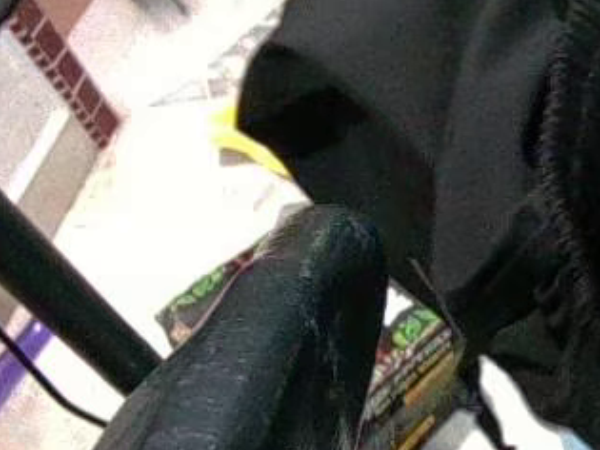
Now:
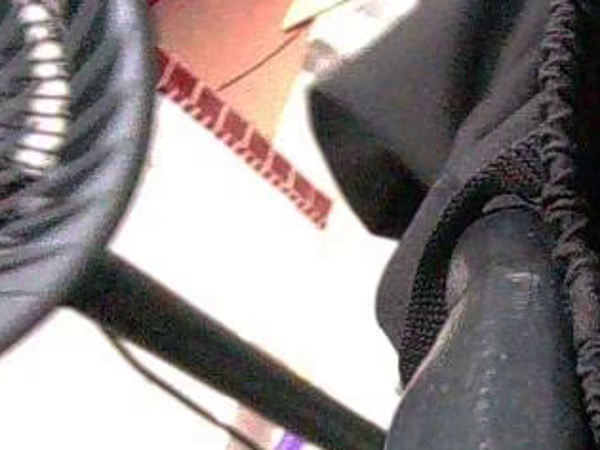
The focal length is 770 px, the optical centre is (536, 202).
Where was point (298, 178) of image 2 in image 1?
[86, 84]
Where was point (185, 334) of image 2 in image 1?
out of view
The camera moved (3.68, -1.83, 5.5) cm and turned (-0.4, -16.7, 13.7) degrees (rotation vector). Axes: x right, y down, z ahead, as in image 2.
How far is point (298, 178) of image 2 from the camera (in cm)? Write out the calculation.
In image 1: (86, 84)
Lens distortion: too large to triangulate
Depth: about 113.0 cm
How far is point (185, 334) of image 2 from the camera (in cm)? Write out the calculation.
In image 1: out of view, so can't triangulate
Depth: about 45.5 cm
